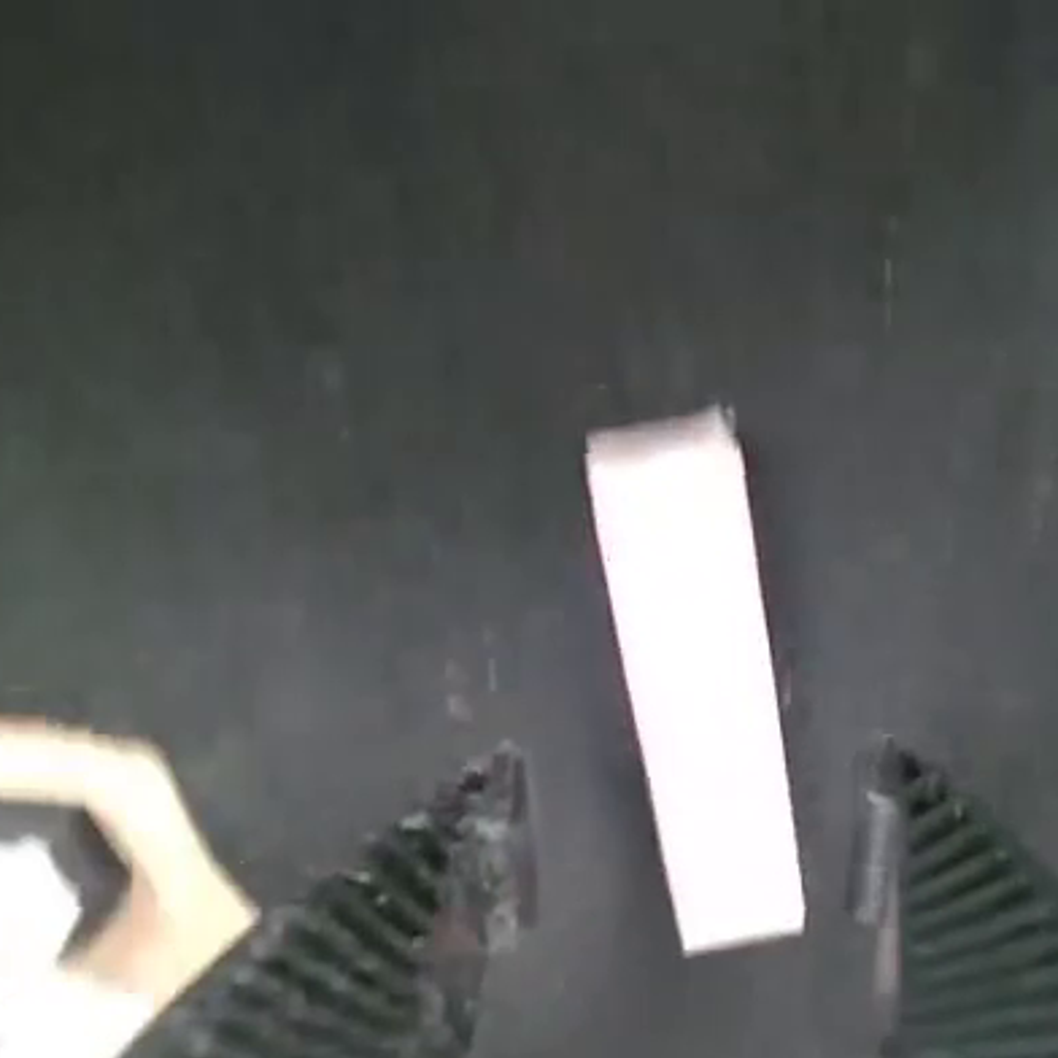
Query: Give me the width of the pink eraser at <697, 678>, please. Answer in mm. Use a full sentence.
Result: Side to side, the width of the pink eraser at <697, 678> is about 18 millimetres.
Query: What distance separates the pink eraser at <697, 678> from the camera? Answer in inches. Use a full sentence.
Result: Looking through the camera, the pink eraser at <697, 678> is about 5.9 inches away.
